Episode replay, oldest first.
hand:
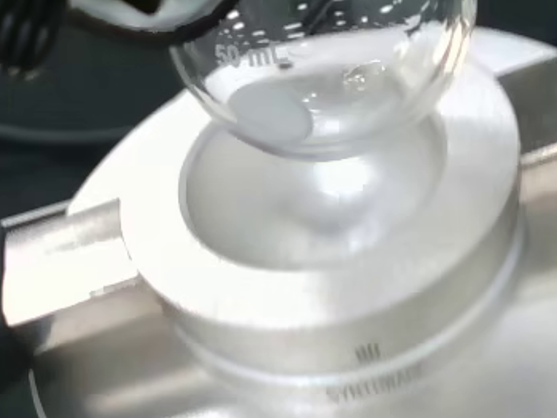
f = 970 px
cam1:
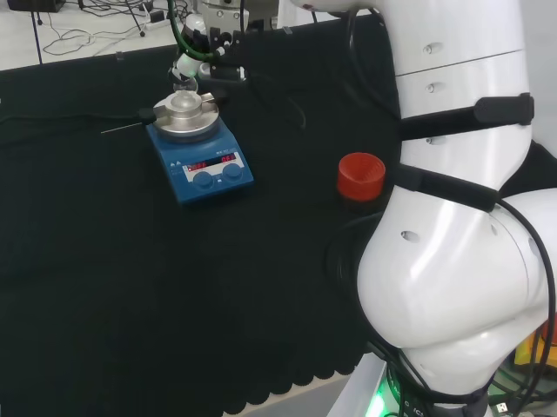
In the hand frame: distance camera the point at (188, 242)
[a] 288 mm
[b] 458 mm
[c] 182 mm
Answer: c
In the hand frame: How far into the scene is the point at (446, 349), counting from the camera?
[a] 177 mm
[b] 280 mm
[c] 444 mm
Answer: a
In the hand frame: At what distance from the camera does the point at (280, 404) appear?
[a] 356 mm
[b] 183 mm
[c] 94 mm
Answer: b
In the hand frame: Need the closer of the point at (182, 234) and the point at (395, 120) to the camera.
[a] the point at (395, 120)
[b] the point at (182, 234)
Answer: a
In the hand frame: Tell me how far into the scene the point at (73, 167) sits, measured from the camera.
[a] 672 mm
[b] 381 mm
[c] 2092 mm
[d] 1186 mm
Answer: b
